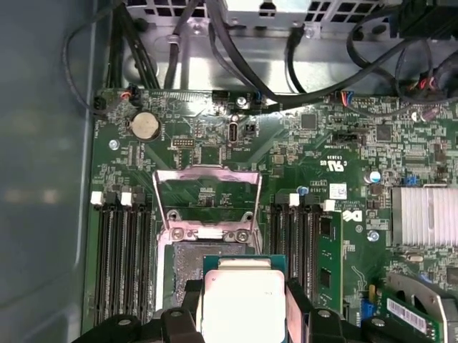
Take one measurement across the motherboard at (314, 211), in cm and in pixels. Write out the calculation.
Actual span ≈ 26.0 cm
Endpoints: (89, 211), (449, 211)
Span in pixels = 449 - 89 = 360 px
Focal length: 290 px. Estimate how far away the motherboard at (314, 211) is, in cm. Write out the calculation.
Distance from the camera = focal length × actual span / span in pixels = 290 × 26.0 / 360 = 20.9 cm
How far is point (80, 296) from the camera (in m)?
0.201
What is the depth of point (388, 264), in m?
0.208
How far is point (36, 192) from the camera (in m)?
0.154
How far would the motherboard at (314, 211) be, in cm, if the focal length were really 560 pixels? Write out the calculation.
Distance from the camera = focal length × actual span / span in pixels = 560 × 26.0 / 360 = 40.4 cm
